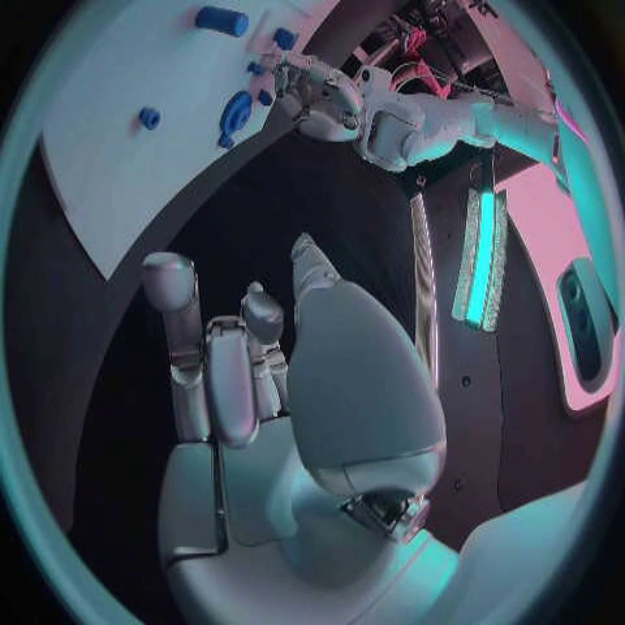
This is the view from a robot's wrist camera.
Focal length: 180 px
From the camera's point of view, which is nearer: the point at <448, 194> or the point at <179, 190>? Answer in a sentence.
The point at <179, 190> is the nearer one.
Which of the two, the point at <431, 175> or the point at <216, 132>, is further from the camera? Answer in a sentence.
The point at <431, 175> lies farther out.
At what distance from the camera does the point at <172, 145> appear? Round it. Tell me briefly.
Maybe 13 cm.
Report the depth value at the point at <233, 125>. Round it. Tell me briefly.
19 cm from the camera.
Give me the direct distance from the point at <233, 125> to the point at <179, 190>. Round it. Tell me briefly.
Straight line: 11 cm.
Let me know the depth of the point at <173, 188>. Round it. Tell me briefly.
About 18 cm from the camera.
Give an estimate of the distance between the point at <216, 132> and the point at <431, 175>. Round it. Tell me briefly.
Just about 346 cm.
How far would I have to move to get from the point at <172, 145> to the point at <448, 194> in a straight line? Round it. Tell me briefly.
Straight line: 312 cm.
